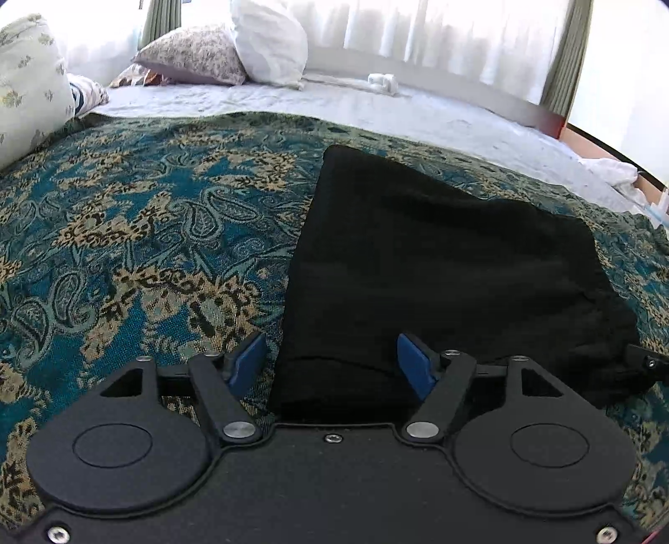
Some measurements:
The pants located at (x=439, y=268) lie at a distance from the surface at (x=212, y=180) of about 234 mm.
The distance between the camera and the pants located at (x=439, y=268) comes out to 206 mm.
The range from the camera to the blanket located at (x=138, y=234) is 212 mm.
From the viewpoint of this photo, the surface at (x=229, y=63) is 794 mm away.
In camera coordinates, the surface at (x=316, y=378) has a depth of 123 mm.
